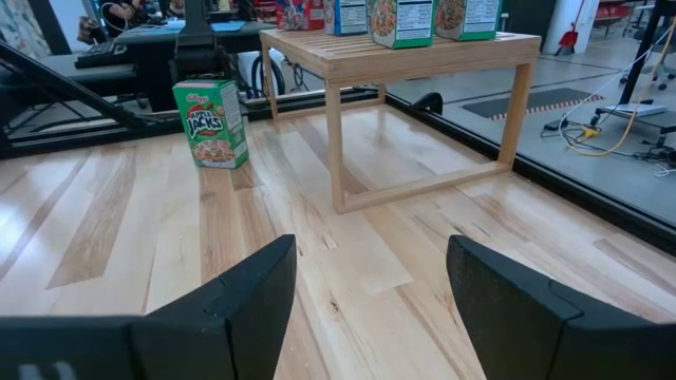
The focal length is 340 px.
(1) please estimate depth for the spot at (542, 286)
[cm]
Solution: 6.9 cm from the camera.
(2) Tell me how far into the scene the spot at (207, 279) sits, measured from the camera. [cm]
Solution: It's about 31.6 cm away.
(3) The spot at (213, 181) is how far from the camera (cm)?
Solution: I'd estimate 48.7 cm.
